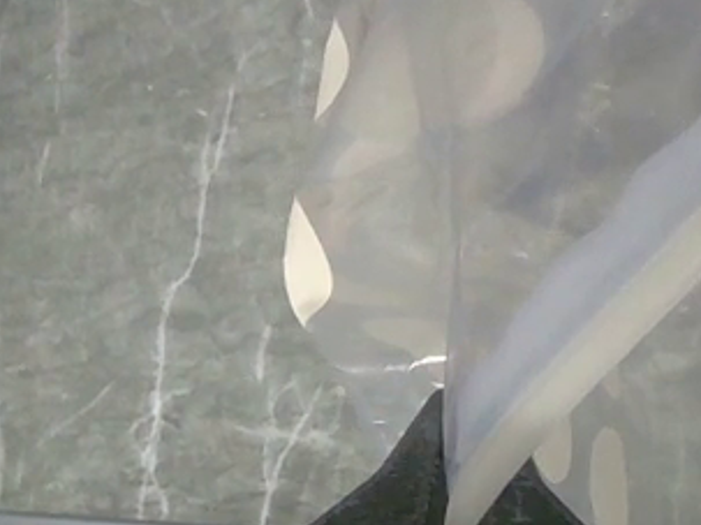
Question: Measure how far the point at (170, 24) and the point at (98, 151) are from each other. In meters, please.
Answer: 0.064 meters

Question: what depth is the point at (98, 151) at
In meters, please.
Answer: 0.417 meters

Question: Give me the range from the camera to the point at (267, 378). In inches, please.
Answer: 17.0 inches

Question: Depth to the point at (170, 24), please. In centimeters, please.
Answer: 38.4 centimeters

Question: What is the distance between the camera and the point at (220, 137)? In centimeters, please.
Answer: 39.5 centimeters

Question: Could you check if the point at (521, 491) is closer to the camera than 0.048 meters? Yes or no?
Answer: No

